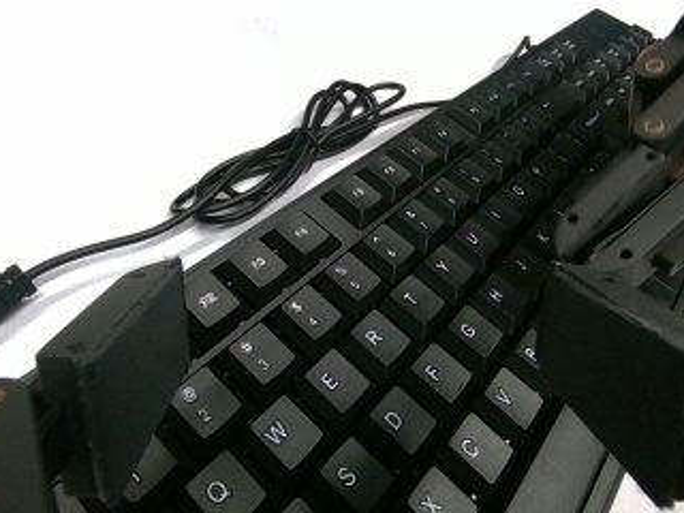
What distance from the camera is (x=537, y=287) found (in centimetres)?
16.0

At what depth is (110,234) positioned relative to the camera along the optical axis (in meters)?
0.162

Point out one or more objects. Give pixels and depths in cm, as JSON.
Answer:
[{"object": "matt black plastic keyboard", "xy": [426, 321], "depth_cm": 14.1}]

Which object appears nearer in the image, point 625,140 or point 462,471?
point 462,471

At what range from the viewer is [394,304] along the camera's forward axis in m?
0.143

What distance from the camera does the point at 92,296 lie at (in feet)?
0.479

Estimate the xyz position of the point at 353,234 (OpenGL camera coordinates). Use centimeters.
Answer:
(0.4, 0.8, -16.0)

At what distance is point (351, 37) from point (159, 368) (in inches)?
10.13

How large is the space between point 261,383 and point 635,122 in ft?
0.433

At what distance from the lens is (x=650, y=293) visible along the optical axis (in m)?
0.169

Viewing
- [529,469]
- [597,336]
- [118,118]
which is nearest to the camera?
[597,336]

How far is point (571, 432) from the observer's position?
0.430 ft

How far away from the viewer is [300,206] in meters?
0.161

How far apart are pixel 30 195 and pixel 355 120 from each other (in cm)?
13.4

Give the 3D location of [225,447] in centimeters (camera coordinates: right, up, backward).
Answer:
(-2.8, -4.6, -11.1)

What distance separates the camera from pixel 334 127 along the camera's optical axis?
0.204m

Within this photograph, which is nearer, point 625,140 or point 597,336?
point 597,336
